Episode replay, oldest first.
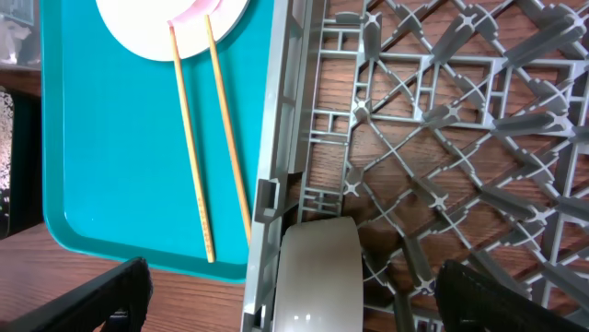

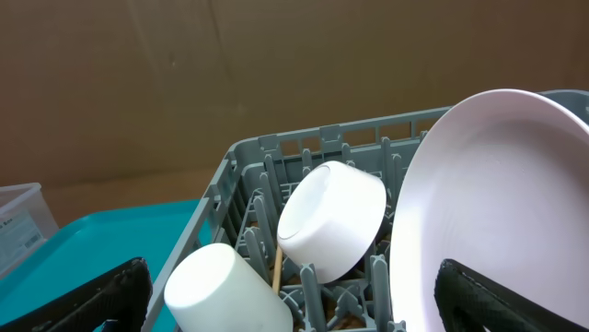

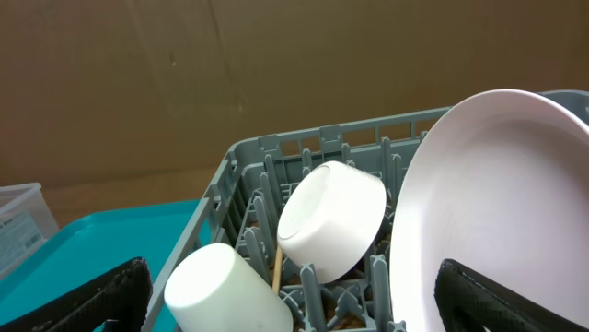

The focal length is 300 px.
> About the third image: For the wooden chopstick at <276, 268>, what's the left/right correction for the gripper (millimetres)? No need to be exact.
Approximately 17 millimeters left.
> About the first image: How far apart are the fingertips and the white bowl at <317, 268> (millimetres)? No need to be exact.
The gap is 82 millimeters.
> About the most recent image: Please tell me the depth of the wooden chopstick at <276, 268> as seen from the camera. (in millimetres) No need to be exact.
Its depth is about 305 millimeters.
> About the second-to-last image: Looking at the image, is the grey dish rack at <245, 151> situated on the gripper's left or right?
Left, I think.
